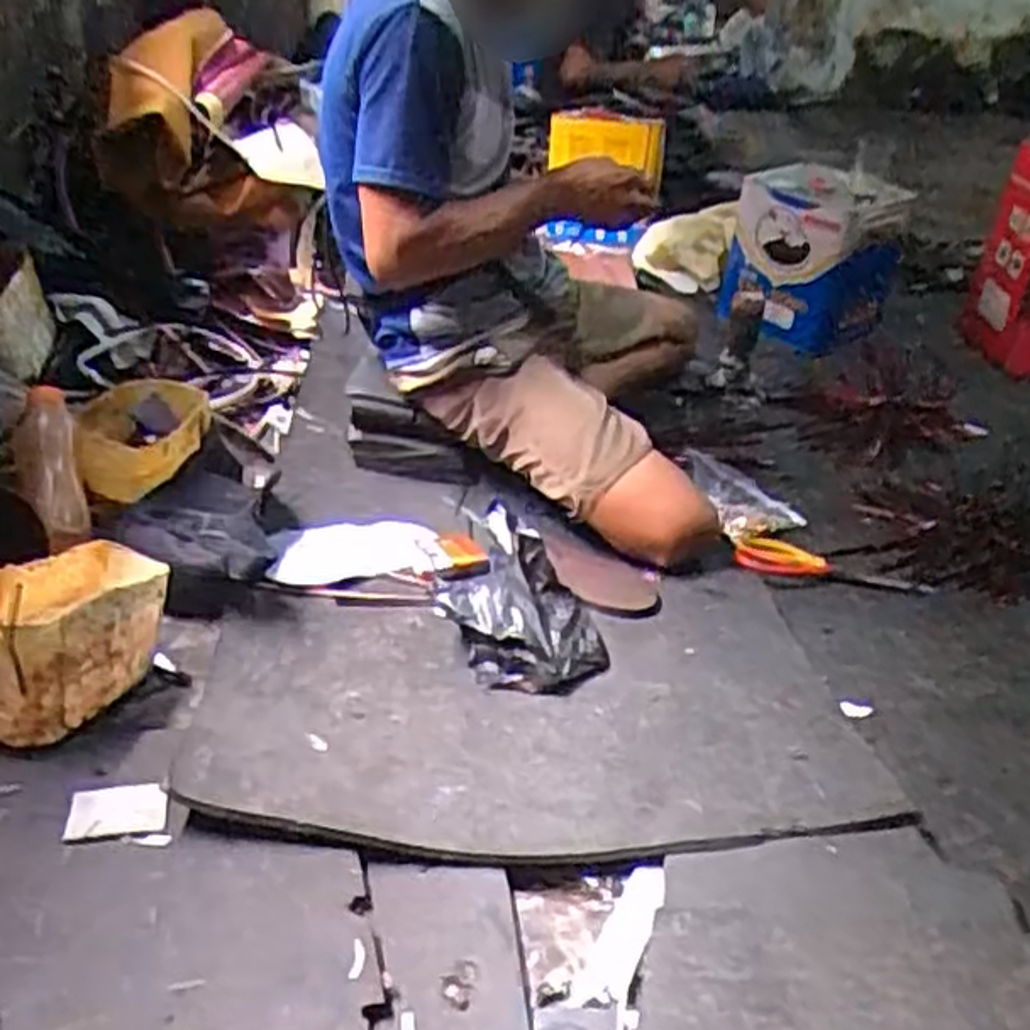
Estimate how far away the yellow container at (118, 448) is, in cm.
130.8
